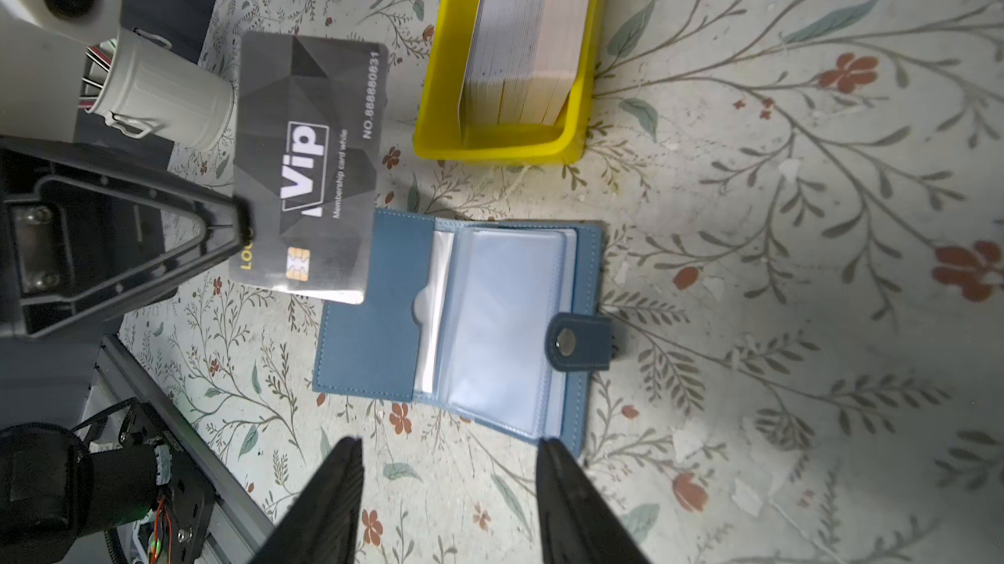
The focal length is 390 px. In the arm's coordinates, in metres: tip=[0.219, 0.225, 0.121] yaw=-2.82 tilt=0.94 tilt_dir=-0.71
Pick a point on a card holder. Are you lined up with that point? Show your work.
Card holder: at (371, 330)
Going straight down, the gripper lands at: (588, 419)
Error right in the picture ≈ -0.112 m
Error up in the picture ≈ 0.040 m
Picture right, in the arm's axes = (cos(yaw), sin(yaw)) = (cos(-2.82), sin(-2.82)) = (-0.949, -0.316)
Picture up, in the arm's axes = (-sin(yaw), cos(yaw)) = (0.316, -0.949)
Move = error right × picture right + error up × picture up = -0.112 × (-0.949, -0.316) + 0.040 × (0.316, -0.949) = (0.119, -0.003) m
Target = tip + move = (0.219, 0.225) + (0.119, -0.003) = (0.338, 0.222) m
Distance to move = √(0.119² + (-0.003)²) = 0.119 m
Lined up (within 0.02 m)? 0.119 ≥ 0.02, so no
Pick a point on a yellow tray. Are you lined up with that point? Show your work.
Yellow tray: at (438, 77)
Going straight down, the gripper lands at: (588, 419)
Error right in the picture ≈ -0.061 m
Error up in the picture ≈ 0.173 m
Picture right, in the arm's axes = (cos(yaw), sin(yaw)) = (cos(-2.82), sin(-2.82)) = (-0.949, -0.316)
Picture up, in the arm's axes = (-sin(yaw), cos(yaw)) = (0.316, -0.949)
Move = error right × picture right + error up × picture up = -0.061 × (-0.949, -0.316) + 0.173 × (0.316, -0.949) = (0.113, -0.145) m
Target = tip + move = (0.219, 0.225) + (0.113, -0.145) = (0.332, 0.080) m
Distance to move = √(0.113² + (-0.145)²) = 0.184 m
Lined up (within 0.02 m)? 0.184 ≥ 0.02, so no
